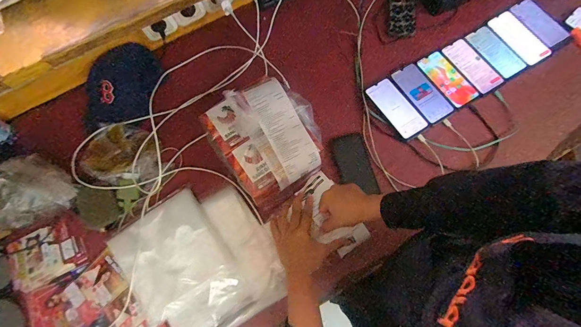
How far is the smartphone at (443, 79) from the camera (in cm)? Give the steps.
Edge pixels: (427, 56), (469, 102)
Actual size parallel to the image plane ≈ 15.5 cm
Size in pixels = √((469 − 427)² + (102 − 56)²) = 62 px
Focal length ≈ 290 px
Distance = focal length × actual size ÷ size in pixels = 290 × 15.5 ÷ 62 = 72.5 cm
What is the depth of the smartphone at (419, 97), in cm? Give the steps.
Edge pixels: (401, 69), (444, 118)
Actual size parallel to the image plane ≈ 16.1 cm
Size in pixels = √((444 − 401)² + (118 − 69)²) = 65 px
Distance = focal length × actual size ÷ size in pixels = 290 × 16.1 ÷ 65 = 71.8 cm
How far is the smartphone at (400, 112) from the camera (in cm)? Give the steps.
Edge pixels: (374, 85), (417, 133)
Actual size parallel to the image plane ≈ 16.0 cm
Size in pixels = √((417 − 374)² + (133 − 85)²) = 64 px
Distance = focal length × actual size ÷ size in pixels = 290 × 16.0 ÷ 64 = 72.5 cm
